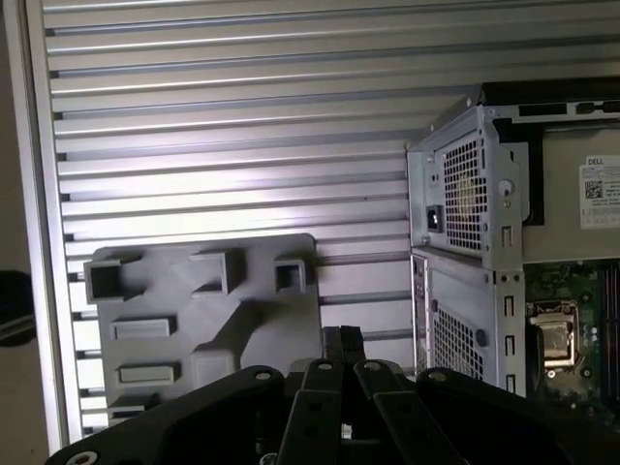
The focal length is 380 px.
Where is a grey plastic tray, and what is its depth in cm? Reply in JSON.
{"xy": [195, 312], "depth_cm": 37.3}
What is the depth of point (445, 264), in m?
0.279
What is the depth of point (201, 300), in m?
0.372
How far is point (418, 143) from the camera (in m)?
0.325
